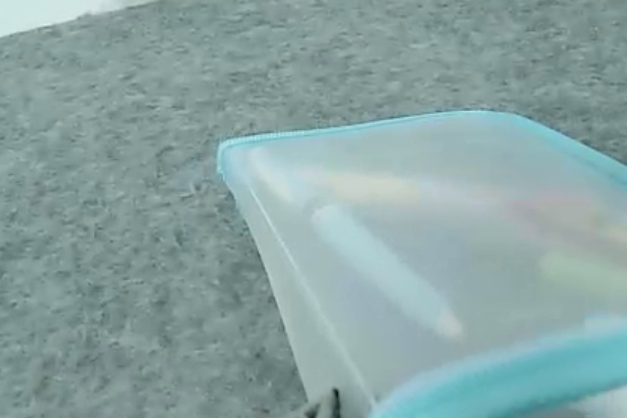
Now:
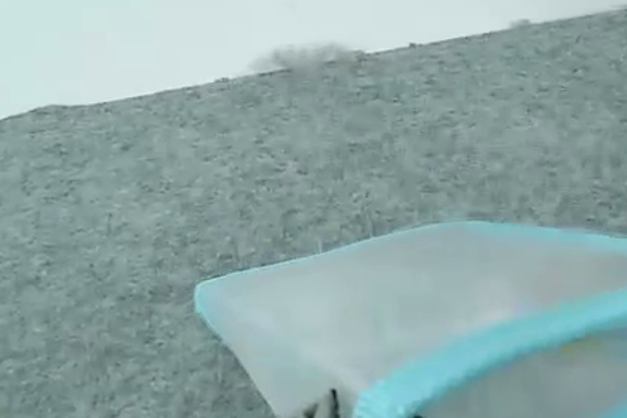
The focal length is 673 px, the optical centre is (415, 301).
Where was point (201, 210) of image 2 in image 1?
[61, 155]
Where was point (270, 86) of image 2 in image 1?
[140, 19]
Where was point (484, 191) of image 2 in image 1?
[381, 113]
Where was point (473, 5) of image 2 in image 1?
out of view
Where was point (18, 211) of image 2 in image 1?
out of view
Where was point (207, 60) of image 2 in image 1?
out of view
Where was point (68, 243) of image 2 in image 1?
out of view
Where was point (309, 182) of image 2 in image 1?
[185, 117]
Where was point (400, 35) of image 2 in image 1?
out of view
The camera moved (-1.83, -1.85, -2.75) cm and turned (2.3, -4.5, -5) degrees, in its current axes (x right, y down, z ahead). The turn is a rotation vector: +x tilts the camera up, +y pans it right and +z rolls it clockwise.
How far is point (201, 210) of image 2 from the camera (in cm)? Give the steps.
Match in image 1: (61, 155)
Lens distortion: small
Without the rotation = (61, 155) rotated by (-2.3, 4.5, 5) degrees = (141, 161)
Disparity in x = 141 - 201 = -60 px
Pixels from centre = 141 - 415 = -274 px
Depth = (focal length · move right - pixels from centre · move ahead) / disparity = (673 · (-1.83) - (-274) · (-2.75)) / (-60) = (-1231.59 - 753.5) / (-60) = -1985.09 / (-60) = 33.1 cm
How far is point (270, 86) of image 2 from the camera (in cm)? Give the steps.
Match in image 1: (140, 19)
Lens distortion: small
Without the rotation = (140, 19) rotated by (-2.3, 4.5, 5) degrees = (227, 38)
Disparity in y = 38 - 86 = -48 px
Pixels from centre = 38 - 301 = -263 px
Depth = (focal length · move down - pixels from centre · move ahead) / disparity = (673 · (-1.85) - (-263) · (-2.75)) / (-48) = (-1245.05 - 723.25) / (-48) = -1968.3 / (-48) = 41.0 cm
